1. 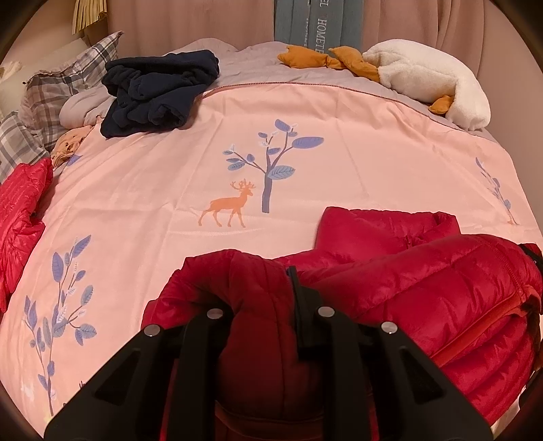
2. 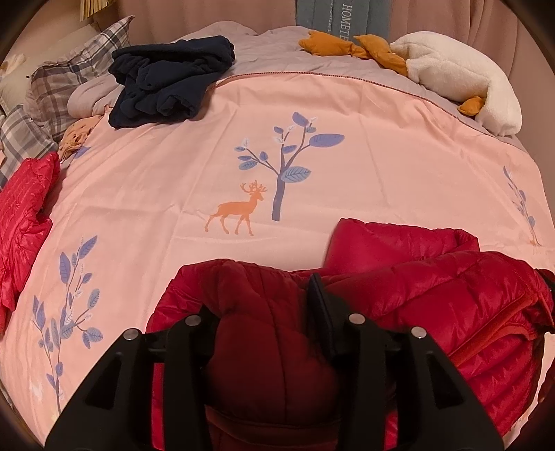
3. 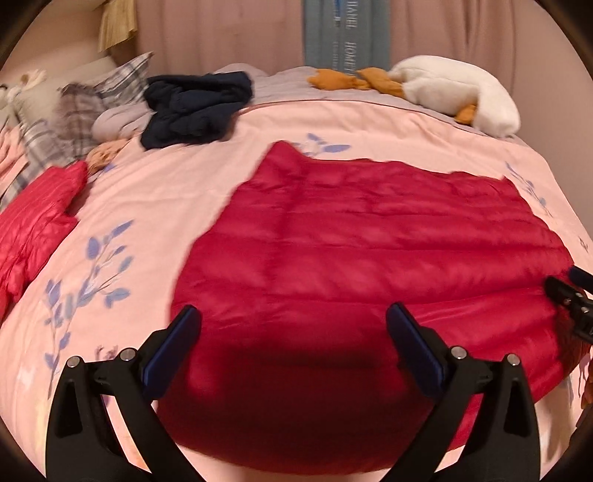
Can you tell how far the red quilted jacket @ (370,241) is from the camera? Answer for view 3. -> From where the picture was taken, the red quilted jacket @ (370,241) is about 136 millimetres away.
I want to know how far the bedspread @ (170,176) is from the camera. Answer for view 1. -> Looking through the camera, the bedspread @ (170,176) is about 286 millimetres away.
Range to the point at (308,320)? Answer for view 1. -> Relative to the camera, the point at (308,320) sits at a depth of 77 millimetres.
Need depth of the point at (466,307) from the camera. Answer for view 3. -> From the lens, the point at (466,307) is about 103 millimetres away.
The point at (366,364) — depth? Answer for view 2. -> The range from the camera to the point at (366,364) is 52 millimetres.
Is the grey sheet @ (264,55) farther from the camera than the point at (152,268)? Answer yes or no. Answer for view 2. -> yes
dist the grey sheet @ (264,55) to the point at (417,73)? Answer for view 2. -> As the crow flies, the grey sheet @ (264,55) to the point at (417,73) is 424 millimetres.
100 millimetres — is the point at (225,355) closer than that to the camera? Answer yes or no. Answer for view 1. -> yes
